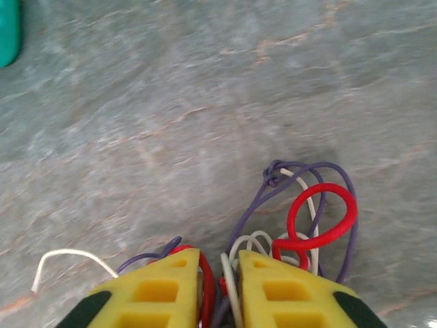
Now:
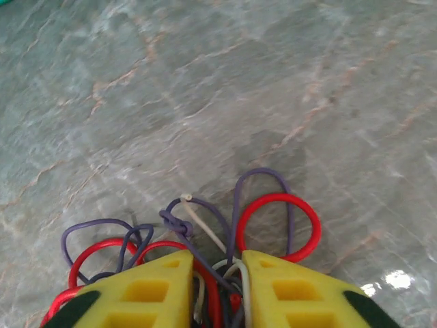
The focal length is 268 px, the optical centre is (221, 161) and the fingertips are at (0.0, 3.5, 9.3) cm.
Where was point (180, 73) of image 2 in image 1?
[355, 44]
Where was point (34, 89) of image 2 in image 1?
[199, 35]
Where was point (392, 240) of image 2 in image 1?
out of view
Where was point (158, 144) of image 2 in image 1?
[314, 109]
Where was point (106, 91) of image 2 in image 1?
[272, 49]
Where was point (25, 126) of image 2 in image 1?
[183, 67]
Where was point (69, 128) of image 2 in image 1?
[226, 77]
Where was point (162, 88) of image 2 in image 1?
[332, 56]
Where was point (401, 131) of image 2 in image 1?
out of view
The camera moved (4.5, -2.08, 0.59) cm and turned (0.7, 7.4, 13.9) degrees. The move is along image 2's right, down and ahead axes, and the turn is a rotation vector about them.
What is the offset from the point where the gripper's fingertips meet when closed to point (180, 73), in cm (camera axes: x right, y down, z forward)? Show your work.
In image 1: (355, 44)
Lens distortion: small
With the camera's turn undone = (355, 44) rotated by (-0.7, -7.4, -13.9) degrees = (285, 30)
Parallax in x = 285 − 180 = 105 px
Pixels from centre = 285 − 221 = 64 px
Depth = (focal length × move right − pixels from centre × move ahead) / parallax = (268 × 4.5 − 64 × 0.59) / 105 = (1206 − 37.76) / 105 = 1168.24 / 105 = 11.1 cm
Right of the camera = (x − centre x) × depth / focal length = (180 − 221) × 11.1 / 268 = -1.7 cm
Down from the camera = (y − centre y) × depth / focal length = (73 − 161) × 11.1 / 268 = -3.6 cm
From the fingertips = (right, down, depth) − fingertips = (-1.7, -3.6, 11.1) − (0.0, 3.5, 9.3) = (-1.7, -7.1, 1.8) cm
Between the fingers? no
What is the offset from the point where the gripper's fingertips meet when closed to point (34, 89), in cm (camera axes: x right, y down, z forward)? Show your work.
In image 1: (199, 35)
Lens distortion: small
With the camera's turn undone = (199, 35) rotated by (-0.7, -7.4, -13.9) degrees = (134, 49)
Parallax in x = 134 − 34 = 100 px
Pixels from centre = 134 − 221 = -87 px
Depth = (focal length × move right − pixels from centre × move ahead) / parallax = (268 × 4.5 − (-87) × 0.59) / 100 = (1206 − (-51.33)) / 100 = 1257.33 / 100 = 12.6 cm
Right of the camera = (x − centre x) × depth / focal length = (34 − 221) × 12.6 / 268 = -8.8 cm
Down from the camera = (y − centre y) × depth / focal length = (89 − 161) × 12.6 / 268 = -3.4 cm
From the fingertips = (right, down, depth) − fingertips = (-8.8, -3.4, 12.6) − (0.0, 3.5, 9.3) = (-8.8, -6.9, 3.3) cm
Between the fingers? no
